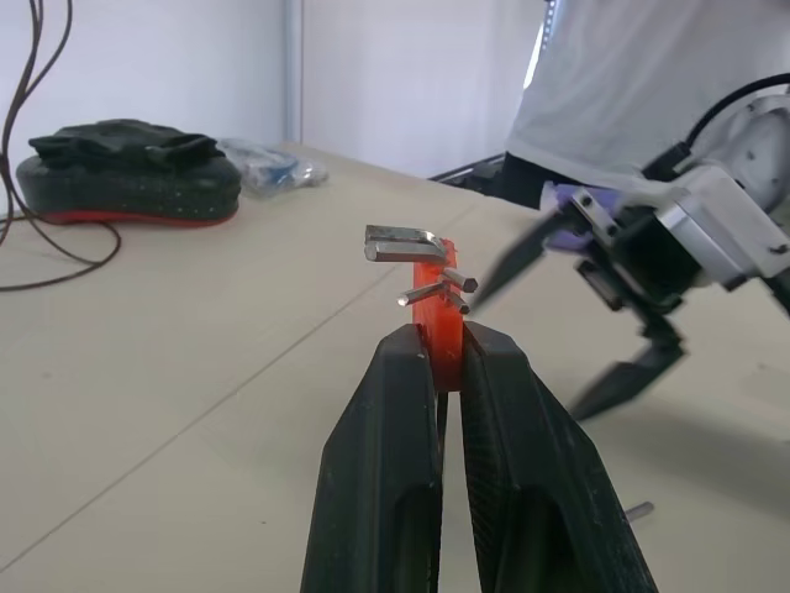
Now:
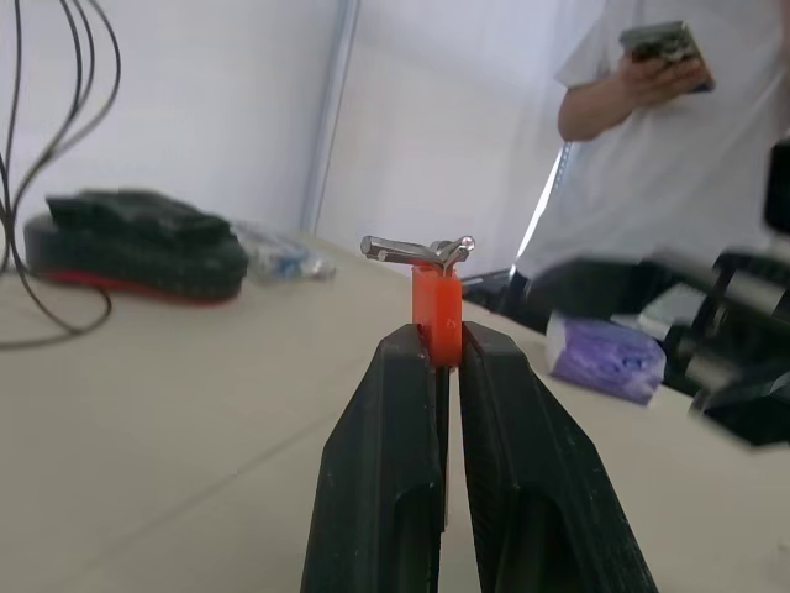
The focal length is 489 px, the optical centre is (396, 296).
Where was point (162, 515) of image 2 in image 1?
[210, 404]
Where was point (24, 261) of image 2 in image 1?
[28, 206]
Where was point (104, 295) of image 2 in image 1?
[110, 228]
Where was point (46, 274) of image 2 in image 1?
[50, 217]
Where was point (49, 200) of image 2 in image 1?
[33, 142]
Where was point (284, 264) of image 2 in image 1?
[276, 175]
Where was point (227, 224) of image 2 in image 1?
[212, 141]
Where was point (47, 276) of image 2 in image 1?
[52, 218]
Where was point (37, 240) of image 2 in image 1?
[32, 184]
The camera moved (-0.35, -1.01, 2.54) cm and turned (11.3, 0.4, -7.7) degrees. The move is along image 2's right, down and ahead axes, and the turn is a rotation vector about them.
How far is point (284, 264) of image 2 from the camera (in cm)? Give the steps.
Match in image 1: (276, 175)
Lens distortion: small
With the camera's turn undone = (276, 175) rotated by (-11.3, -0.4, 7.7) degrees = (287, 259)
Shift in y = 259 − 264 = -5 px, too small to triangulate
Estimated depth ≈ 64.4 cm
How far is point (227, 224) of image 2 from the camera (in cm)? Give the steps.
Match in image 1: (212, 141)
Lens distortion: small
With the camera's turn undone = (212, 141) rotated by (-11.3, -0.4, 7.7) degrees = (232, 220)
Shift in x = 232 − 227 = 5 px, too small to triangulate
Estimated depth ≈ 56.4 cm
